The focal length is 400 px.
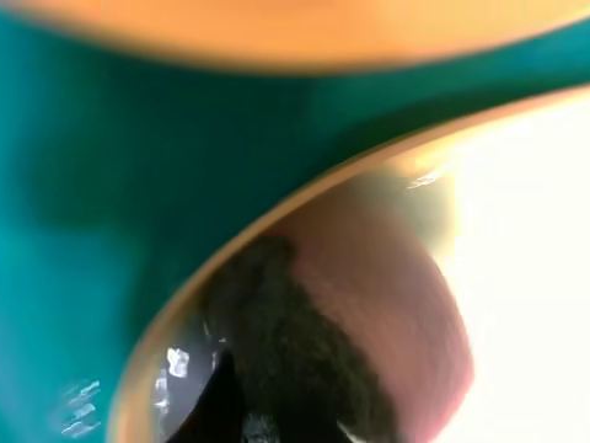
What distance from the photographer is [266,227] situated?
87mm

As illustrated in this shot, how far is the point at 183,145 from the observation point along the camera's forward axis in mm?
77

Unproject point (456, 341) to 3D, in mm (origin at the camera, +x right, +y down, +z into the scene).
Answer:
(38, 29, 98)

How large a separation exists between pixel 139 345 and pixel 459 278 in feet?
0.26

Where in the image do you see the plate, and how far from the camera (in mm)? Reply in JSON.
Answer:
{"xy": [553, 247], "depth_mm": 90}

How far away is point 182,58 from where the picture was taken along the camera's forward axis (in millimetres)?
69

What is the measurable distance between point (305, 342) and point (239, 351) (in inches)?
0.55

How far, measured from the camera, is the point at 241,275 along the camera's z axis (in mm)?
87

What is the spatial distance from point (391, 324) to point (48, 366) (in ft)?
0.29

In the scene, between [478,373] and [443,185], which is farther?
[478,373]

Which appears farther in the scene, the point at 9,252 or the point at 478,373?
the point at 478,373

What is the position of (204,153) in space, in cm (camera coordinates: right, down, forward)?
(-1.8, -1.4, 7.8)

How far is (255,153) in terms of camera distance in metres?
0.08

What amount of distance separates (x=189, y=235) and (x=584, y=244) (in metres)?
0.09

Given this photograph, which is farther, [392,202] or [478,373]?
[478,373]

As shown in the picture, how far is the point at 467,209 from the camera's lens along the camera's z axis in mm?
86

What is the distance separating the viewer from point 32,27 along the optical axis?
0.07 meters

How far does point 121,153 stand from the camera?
0.08m
